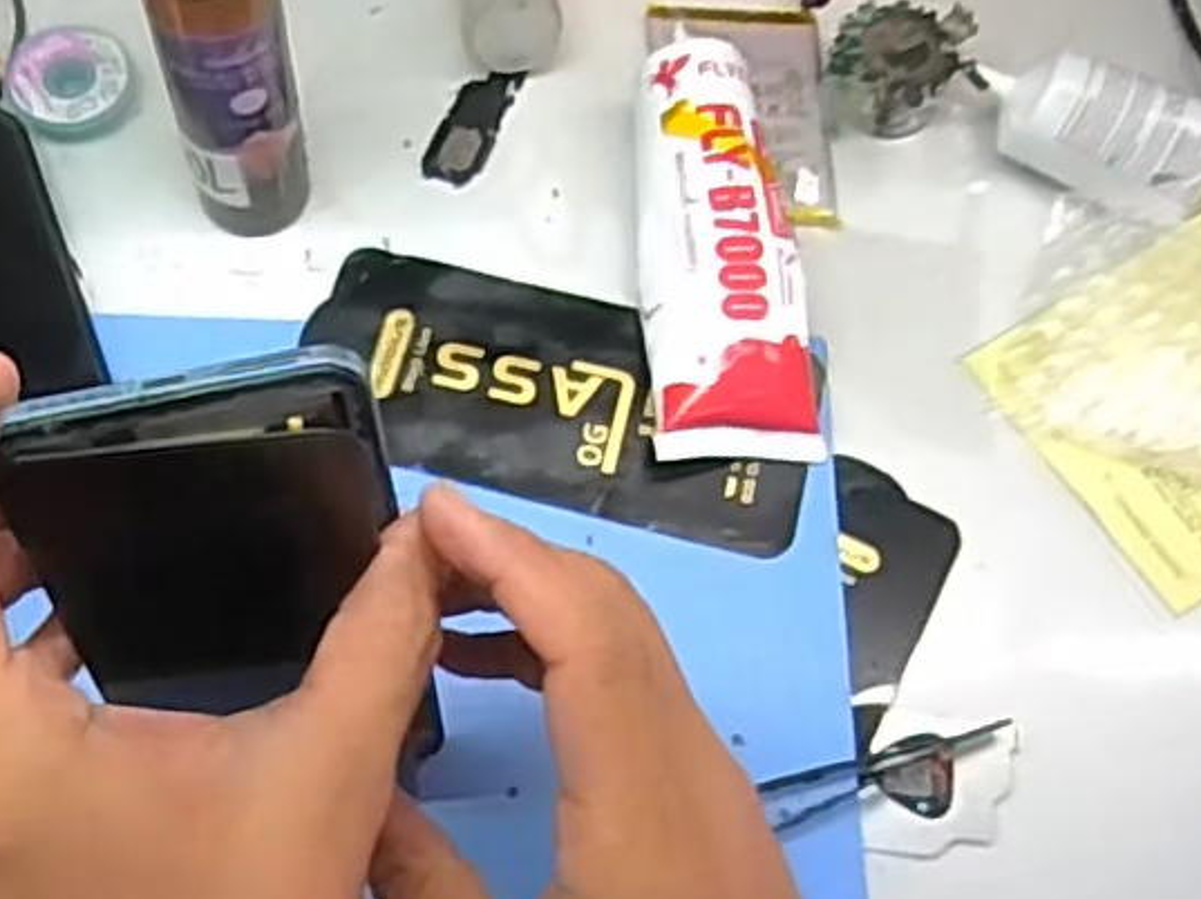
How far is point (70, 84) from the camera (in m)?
0.446
